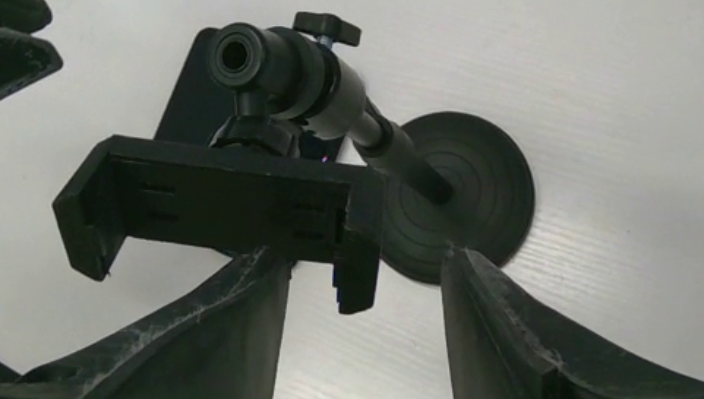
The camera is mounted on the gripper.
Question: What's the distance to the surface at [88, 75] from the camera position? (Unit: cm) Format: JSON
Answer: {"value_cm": 52.8}

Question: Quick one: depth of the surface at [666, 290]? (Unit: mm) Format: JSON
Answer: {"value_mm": 357}

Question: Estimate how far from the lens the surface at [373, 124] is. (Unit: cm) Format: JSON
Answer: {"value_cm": 25.8}

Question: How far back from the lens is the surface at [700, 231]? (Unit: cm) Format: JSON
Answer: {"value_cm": 35.8}

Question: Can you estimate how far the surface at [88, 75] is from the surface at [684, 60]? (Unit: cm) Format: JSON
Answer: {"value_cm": 45.0}

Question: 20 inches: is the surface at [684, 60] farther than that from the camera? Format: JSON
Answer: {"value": false}

